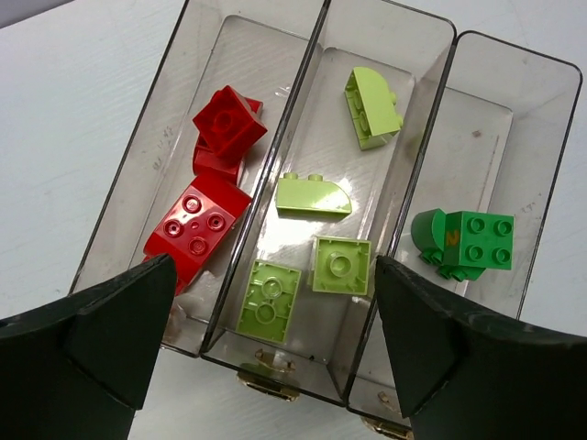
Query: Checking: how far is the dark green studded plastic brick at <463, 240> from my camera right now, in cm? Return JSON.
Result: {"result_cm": 20.4}
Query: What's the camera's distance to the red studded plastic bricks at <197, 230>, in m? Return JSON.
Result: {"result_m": 0.194}
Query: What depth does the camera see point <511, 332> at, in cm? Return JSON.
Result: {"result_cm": 7.0}
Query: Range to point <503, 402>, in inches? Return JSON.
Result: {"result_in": 2.4}
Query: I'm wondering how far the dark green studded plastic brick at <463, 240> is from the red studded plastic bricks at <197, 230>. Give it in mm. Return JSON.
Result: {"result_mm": 149}
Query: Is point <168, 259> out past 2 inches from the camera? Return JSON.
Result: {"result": true}
